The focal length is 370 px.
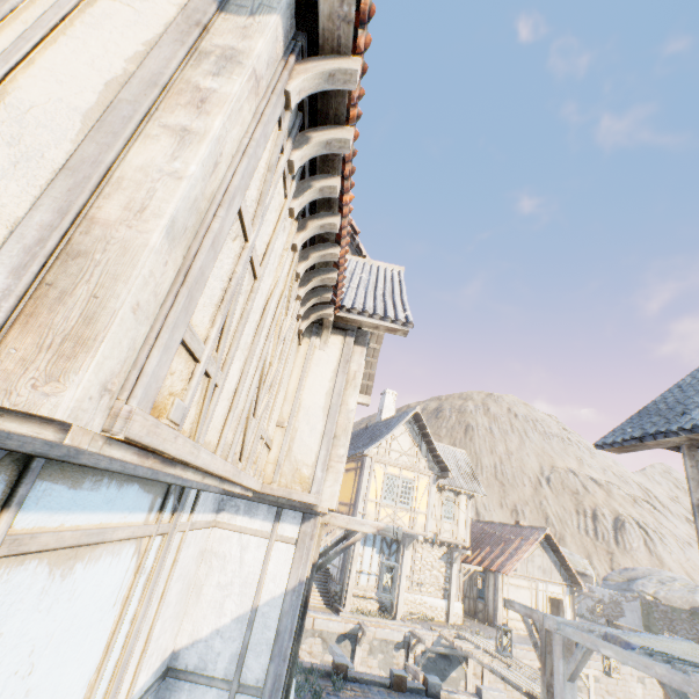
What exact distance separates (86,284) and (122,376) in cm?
38

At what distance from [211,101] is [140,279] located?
3.67 feet

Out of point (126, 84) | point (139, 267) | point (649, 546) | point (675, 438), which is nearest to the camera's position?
point (139, 267)

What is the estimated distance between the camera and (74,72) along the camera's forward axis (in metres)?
1.93

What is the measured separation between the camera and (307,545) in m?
5.71

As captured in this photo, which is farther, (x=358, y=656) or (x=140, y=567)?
(x=358, y=656)

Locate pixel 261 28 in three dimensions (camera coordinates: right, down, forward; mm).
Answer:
(-540, -1963, 2237)

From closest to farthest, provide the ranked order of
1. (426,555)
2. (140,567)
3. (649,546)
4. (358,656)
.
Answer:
(140,567) < (358,656) < (426,555) < (649,546)

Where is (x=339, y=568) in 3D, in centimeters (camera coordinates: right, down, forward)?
(-55, 1118, 1910)

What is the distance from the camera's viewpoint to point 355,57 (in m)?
2.72

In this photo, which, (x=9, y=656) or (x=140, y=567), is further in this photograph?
(x=140, y=567)

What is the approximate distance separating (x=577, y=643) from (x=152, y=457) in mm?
8951

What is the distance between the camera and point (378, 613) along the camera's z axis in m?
18.1

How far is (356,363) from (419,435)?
15010mm

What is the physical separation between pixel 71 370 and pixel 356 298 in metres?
5.71

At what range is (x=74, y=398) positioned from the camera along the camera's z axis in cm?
127

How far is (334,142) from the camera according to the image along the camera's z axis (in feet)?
10.5

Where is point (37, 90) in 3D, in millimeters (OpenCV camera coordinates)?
(-1575, -1305, 1845)

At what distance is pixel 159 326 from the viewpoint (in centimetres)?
166

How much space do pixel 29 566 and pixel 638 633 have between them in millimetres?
9312

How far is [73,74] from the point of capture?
1918mm

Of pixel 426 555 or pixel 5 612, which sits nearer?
pixel 5 612

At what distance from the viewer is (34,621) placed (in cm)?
216
